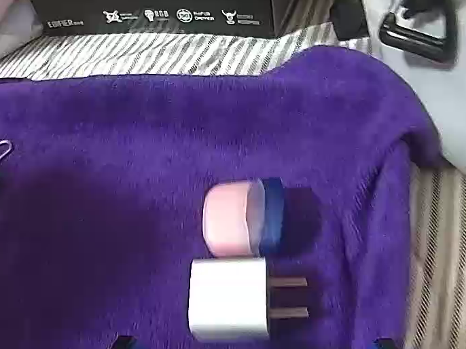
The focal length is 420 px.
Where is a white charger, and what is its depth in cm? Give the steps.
Pixel: (230, 291)
Edges: (246, 258), (249, 339)
Apparent size = sqrt((249 - 246)^2 + (339 - 258)^2) = 81 px
True size ≈ 3.0 cm
Distance = focal length * true size / apparent size = 420 * 3.0 / 81 = 15.6 cm
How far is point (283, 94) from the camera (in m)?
0.19
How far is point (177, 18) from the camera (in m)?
0.27
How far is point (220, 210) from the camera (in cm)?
17.6
